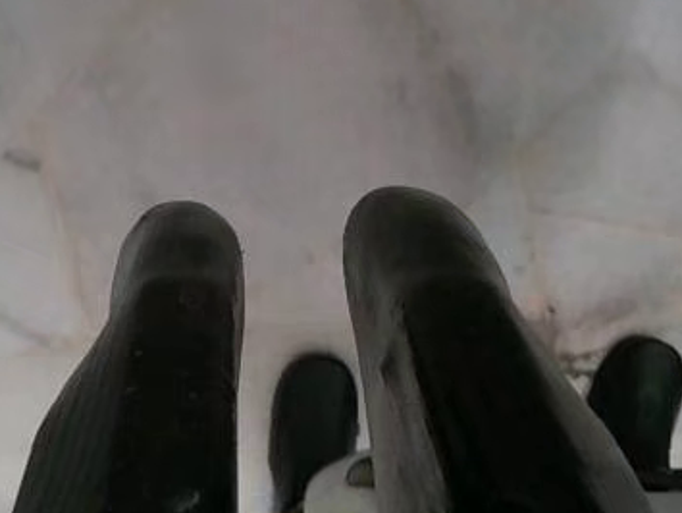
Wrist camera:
Which one is farther, camera-wise: pixel (548,313) or pixel (363,317)?
Pixel (548,313)

Is pixel (320,97) out past 1 meter from the camera? True or false?
False

Quick one: depth of pixel (101,6)? Report lengths in m.
Approx. 0.601 meters

Estimate how far from the lens pixel (632,440) is. Report lengths in m.
Approx. 0.657 meters

Along the viewing direction, how far away is pixel (523,234)? Report lengths in m.
Approx. 0.667 meters

Along the viewing direction, how far away is pixel (228,101)? Report lengths in m.
Approx. 0.622 meters

Q: distance between pixel (363,317) and pixel (228,101)? Report lengths in m.
Approx. 0.554 meters

dist pixel (632,440) to pixel (523,234)? Report lengths in m.
Approx. 0.180 meters

